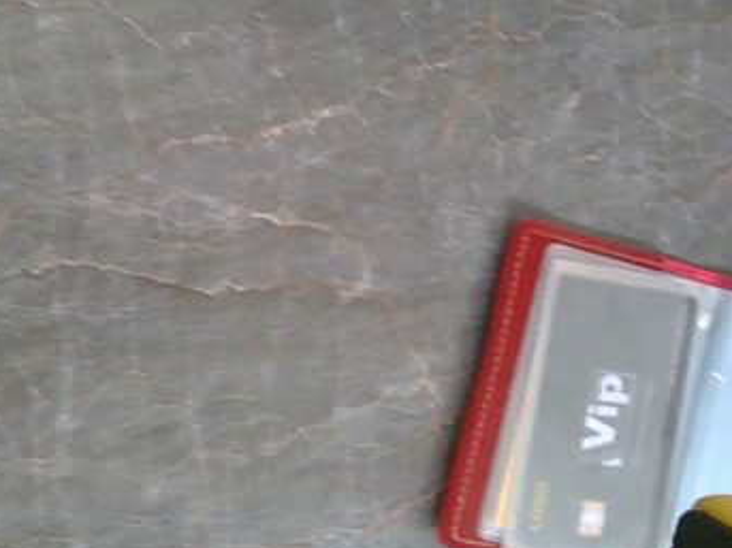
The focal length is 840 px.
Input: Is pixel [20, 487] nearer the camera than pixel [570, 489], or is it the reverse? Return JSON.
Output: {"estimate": "pixel [20, 487]"}
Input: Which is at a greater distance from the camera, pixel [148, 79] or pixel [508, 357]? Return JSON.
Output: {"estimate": "pixel [508, 357]"}
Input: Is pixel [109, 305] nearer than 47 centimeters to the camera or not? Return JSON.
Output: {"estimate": true}
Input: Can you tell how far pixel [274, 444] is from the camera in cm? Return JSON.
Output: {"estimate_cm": 25.0}
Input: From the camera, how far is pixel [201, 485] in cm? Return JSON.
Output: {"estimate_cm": 24.3}
